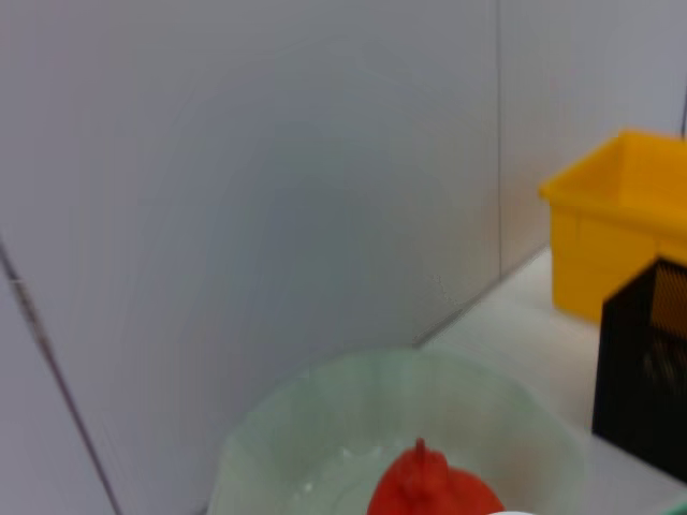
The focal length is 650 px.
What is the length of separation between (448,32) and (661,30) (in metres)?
0.387

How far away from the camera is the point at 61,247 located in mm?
331

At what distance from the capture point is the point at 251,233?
1.334 feet

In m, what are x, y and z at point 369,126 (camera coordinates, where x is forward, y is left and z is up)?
(0.450, -0.023, 0.093)

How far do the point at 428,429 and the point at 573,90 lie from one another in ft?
1.198

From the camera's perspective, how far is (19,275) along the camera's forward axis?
1.056 ft

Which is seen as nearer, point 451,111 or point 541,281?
point 451,111

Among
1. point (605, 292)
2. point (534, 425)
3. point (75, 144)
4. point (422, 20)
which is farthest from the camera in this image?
point (605, 292)

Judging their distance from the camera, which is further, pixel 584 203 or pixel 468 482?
pixel 584 203

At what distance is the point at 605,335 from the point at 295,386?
0.206 meters

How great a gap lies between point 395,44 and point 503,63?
0.135 m

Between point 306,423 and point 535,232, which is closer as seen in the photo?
point 306,423

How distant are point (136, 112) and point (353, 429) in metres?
0.262

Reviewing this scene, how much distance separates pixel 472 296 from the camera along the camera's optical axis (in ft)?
1.998

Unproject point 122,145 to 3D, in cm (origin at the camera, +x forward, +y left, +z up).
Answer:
(33.4, 10.8, 5.9)

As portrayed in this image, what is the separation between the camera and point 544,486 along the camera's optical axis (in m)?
0.382

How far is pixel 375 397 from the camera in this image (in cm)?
46.6

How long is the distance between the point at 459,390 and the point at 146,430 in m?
0.206

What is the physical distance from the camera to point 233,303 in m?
0.414

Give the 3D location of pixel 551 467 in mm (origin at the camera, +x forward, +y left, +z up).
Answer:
(387, -126, -122)

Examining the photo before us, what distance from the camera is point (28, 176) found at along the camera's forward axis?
31.0 centimetres

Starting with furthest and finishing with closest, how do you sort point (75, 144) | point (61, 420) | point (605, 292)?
point (605, 292)
point (61, 420)
point (75, 144)

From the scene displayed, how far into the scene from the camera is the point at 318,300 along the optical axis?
46.7 cm
